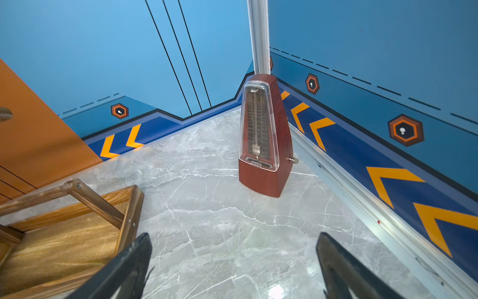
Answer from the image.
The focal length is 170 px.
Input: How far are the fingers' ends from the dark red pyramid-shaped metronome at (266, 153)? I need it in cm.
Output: approximately 19.8 cm
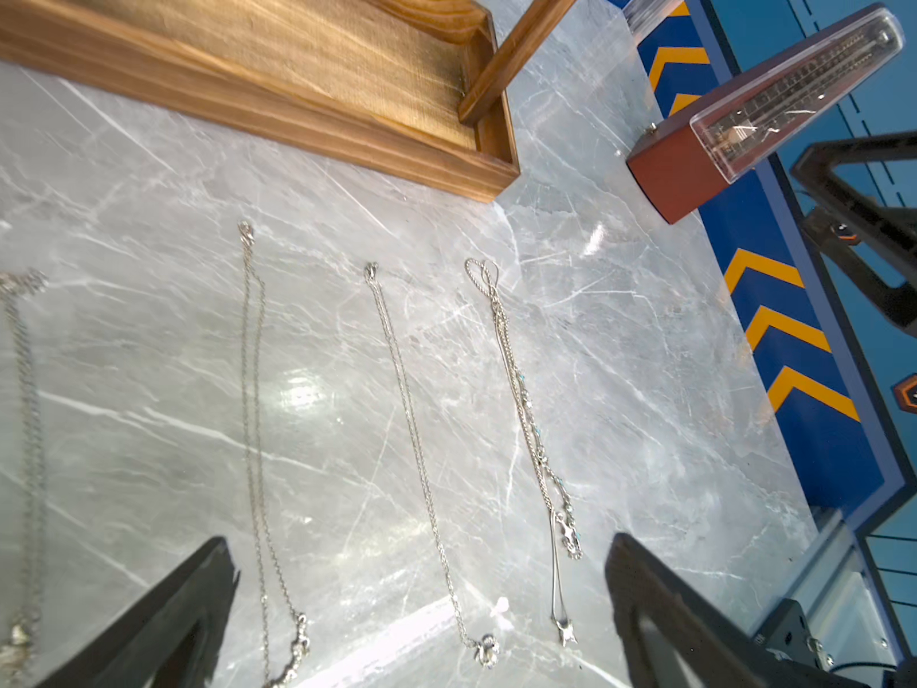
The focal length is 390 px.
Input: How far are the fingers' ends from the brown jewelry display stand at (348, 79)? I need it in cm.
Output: approximately 28.7 cm
